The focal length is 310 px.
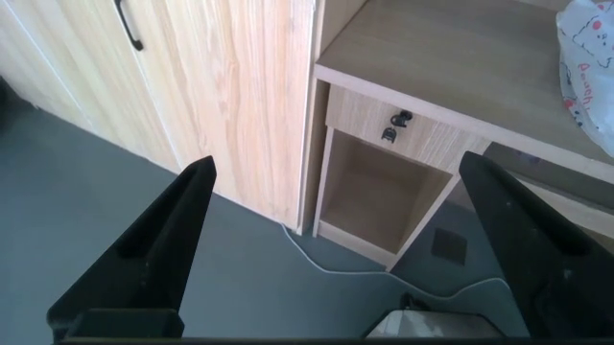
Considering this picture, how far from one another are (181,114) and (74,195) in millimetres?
700

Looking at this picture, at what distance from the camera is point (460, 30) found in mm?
645

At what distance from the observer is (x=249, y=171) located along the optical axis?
35.28 inches

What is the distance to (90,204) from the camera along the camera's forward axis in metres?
1.173

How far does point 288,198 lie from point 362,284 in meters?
0.392

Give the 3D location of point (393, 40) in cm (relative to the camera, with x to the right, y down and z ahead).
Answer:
(16.7, -26.5, 60.1)

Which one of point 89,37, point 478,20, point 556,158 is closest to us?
point 556,158

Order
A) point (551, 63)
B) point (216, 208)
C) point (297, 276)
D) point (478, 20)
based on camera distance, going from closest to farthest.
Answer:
1. point (551, 63)
2. point (478, 20)
3. point (297, 276)
4. point (216, 208)

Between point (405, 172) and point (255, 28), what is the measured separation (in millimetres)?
804

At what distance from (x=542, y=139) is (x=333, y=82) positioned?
335mm

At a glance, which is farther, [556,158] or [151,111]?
[151,111]

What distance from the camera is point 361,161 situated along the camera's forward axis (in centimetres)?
117.8

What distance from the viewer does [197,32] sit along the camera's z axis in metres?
0.605

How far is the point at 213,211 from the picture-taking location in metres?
1.169

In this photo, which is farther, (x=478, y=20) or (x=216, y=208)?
(x=216, y=208)

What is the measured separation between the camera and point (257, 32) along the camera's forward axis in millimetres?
546

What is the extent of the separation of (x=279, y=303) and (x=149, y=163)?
2.579 ft

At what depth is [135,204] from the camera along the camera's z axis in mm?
1180

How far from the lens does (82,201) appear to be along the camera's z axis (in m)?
1.180

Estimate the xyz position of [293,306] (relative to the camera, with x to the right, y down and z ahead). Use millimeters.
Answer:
(-42, 399, 988)

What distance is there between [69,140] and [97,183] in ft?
0.993

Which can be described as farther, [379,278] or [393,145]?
[379,278]

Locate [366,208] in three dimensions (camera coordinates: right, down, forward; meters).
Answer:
(0.202, 0.099, 1.058)
